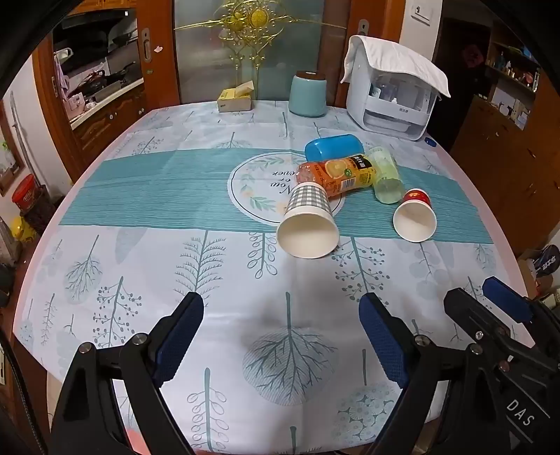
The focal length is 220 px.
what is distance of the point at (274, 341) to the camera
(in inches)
8.2
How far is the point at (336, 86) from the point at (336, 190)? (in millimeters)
609
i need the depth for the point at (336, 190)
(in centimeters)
31.5
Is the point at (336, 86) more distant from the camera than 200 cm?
No.
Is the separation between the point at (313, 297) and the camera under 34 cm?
Yes.
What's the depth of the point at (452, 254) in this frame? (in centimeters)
28.9
